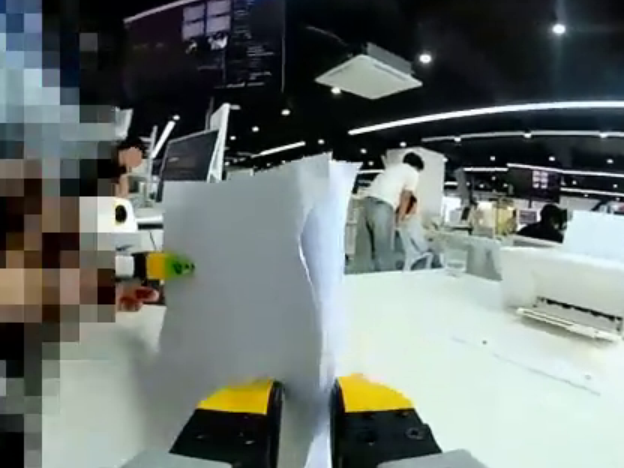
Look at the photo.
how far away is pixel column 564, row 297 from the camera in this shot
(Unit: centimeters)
Roughly 54.2 cm from the viewpoint.

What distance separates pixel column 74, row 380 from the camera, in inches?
9.0 in, roughly.

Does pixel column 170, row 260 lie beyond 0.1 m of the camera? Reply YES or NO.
YES

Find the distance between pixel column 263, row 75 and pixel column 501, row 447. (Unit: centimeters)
Looks like 91.0 cm.

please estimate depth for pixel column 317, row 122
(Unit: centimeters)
It's 524.4 cm away.

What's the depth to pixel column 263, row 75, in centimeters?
Its depth is about 78.3 cm.

